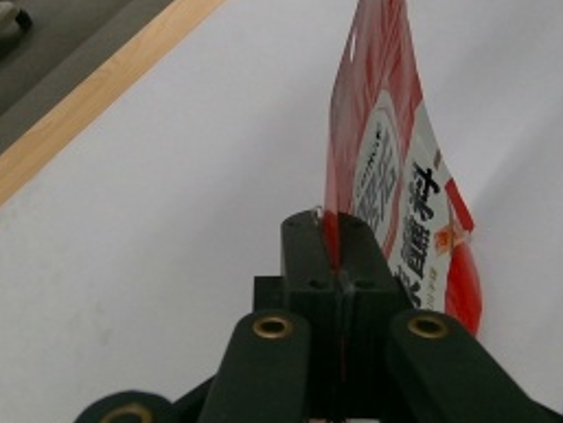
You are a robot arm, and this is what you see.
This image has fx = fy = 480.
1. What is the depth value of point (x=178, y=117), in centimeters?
It's 42.1 cm away.
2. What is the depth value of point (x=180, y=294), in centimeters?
It's 33.1 cm away.
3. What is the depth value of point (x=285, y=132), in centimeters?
It's 38.1 cm away.
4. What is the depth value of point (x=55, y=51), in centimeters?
It's 160.4 cm away.
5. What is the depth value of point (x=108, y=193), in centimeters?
It's 39.6 cm away.
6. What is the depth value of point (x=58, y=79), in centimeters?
It's 152.2 cm away.
